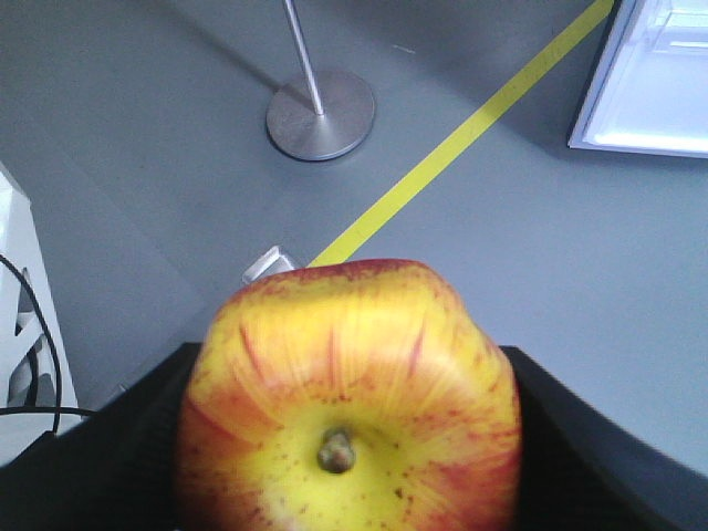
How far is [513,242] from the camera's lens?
1.203m

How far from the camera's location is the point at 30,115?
5.144 feet

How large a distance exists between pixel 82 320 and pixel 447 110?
39.76 inches

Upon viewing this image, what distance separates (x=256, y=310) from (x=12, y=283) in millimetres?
513

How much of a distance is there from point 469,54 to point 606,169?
1.566 feet

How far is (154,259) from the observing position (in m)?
1.300

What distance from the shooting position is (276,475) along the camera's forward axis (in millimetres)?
92

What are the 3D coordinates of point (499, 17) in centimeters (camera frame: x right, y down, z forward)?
(38.7, -62.7, 150.4)

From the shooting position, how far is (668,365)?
1054mm

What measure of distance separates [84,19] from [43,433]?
1598 mm

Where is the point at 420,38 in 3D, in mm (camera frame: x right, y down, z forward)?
(174, -573, 1508)

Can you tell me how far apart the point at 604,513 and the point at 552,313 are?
111.8 cm

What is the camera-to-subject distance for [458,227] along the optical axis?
1236 millimetres

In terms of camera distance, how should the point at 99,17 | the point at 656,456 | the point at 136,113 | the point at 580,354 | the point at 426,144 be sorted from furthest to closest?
the point at 99,17, the point at 136,113, the point at 426,144, the point at 580,354, the point at 656,456

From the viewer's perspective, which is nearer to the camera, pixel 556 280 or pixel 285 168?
pixel 556 280

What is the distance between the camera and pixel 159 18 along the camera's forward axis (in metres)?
1.686

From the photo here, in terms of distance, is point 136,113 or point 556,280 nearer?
point 556,280

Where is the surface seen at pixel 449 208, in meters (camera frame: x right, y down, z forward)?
(0.213, -0.087, 1.261)

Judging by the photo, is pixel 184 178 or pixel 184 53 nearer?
pixel 184 178

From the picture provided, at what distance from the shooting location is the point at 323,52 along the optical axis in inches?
60.32

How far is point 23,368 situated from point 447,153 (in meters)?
1.013

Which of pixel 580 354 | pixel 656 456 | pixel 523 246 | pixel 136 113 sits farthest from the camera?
pixel 136 113

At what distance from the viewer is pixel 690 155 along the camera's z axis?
3.849 feet
